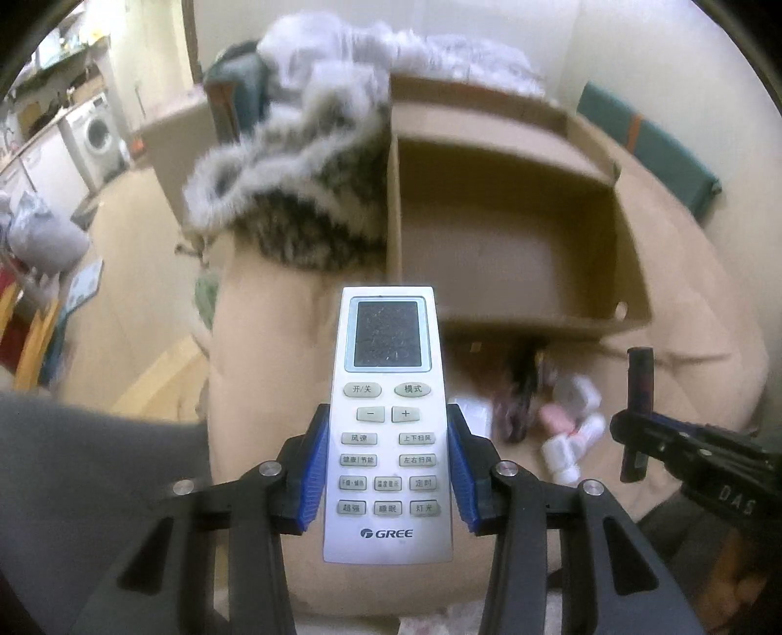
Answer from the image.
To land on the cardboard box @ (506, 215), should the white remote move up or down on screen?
up

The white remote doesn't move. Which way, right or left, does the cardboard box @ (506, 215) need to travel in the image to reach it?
left

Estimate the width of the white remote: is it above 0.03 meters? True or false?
true

